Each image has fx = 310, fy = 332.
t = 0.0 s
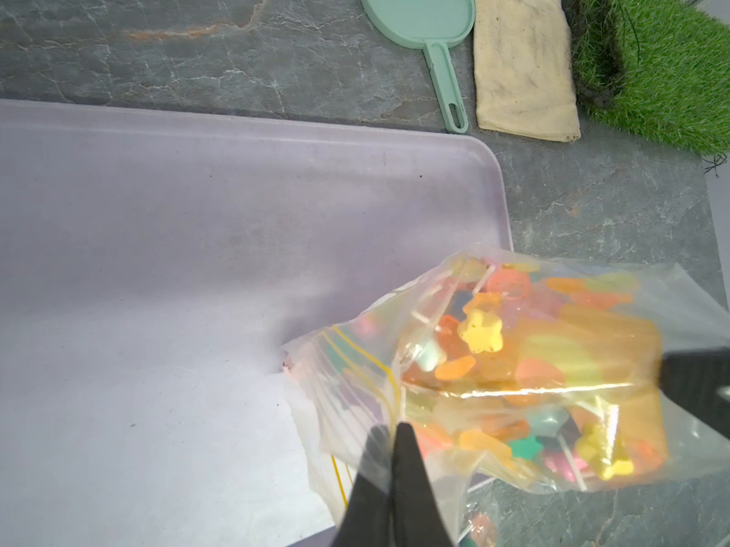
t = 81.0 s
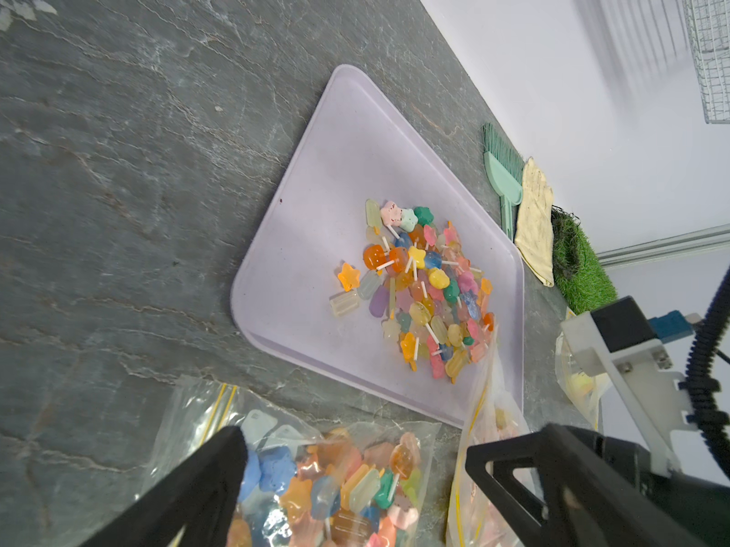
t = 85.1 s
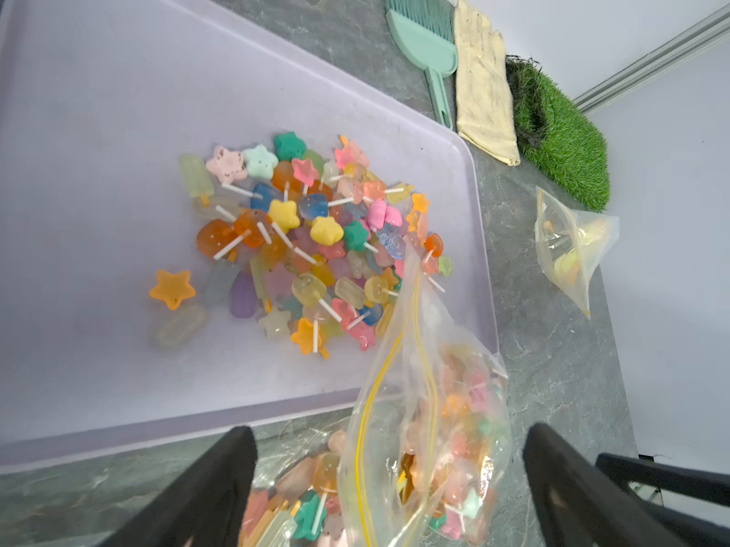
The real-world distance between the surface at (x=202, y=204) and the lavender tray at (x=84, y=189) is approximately 54 mm.
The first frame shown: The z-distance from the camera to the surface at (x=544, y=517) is 269 mm.
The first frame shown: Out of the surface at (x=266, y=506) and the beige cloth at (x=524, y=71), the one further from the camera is the beige cloth at (x=524, y=71).
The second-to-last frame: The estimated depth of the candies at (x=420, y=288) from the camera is 287 mm.
